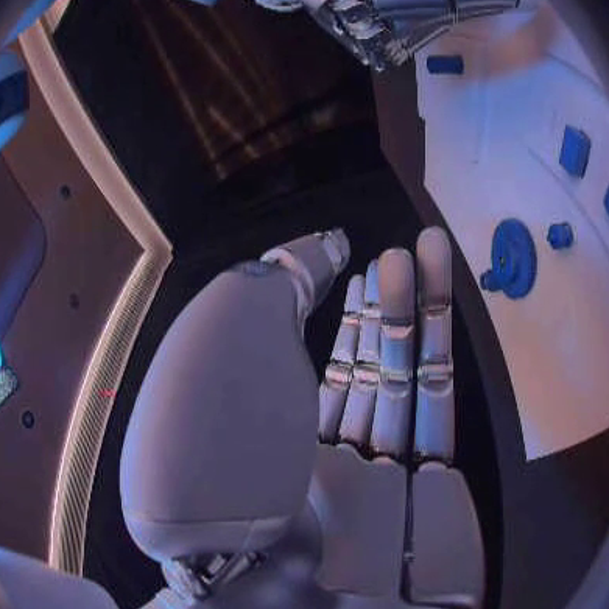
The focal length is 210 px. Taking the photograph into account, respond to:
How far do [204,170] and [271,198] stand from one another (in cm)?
47.5

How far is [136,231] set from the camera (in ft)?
3.84

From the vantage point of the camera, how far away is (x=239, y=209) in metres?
1.34

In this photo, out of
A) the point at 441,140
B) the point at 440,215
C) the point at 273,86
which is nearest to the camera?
the point at 441,140

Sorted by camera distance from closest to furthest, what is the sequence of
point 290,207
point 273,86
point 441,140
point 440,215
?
point 441,140
point 440,215
point 273,86
point 290,207

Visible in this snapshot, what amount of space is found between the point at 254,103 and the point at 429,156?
103.5 centimetres

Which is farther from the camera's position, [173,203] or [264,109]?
[173,203]

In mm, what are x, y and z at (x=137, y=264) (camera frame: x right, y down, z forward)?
(-1194, -252, 1210)

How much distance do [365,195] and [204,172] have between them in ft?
3.30

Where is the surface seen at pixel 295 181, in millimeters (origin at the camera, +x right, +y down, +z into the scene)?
(-53, -601, 1199)

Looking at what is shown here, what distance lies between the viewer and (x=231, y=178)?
1.21m

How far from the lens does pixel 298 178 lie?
3.884 feet

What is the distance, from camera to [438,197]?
0.30 m

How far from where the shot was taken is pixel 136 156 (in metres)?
1.06

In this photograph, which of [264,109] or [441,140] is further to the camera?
[264,109]

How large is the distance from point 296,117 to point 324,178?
326mm

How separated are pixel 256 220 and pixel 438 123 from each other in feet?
3.73

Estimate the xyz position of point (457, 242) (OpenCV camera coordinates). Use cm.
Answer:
(23.6, -8.0, 27.1)

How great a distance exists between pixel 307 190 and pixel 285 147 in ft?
0.79

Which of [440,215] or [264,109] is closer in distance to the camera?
[440,215]

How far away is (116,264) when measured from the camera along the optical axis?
1060 millimetres

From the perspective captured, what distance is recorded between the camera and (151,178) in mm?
1176

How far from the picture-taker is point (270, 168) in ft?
3.81
